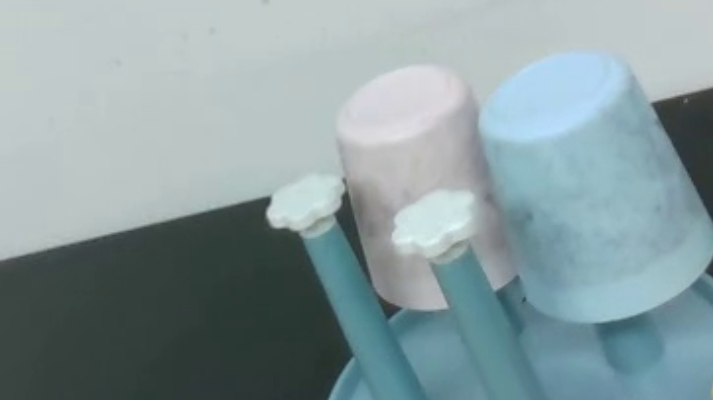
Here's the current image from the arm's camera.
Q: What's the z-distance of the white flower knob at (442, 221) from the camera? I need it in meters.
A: 0.360
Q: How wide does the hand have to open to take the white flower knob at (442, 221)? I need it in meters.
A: 0.027
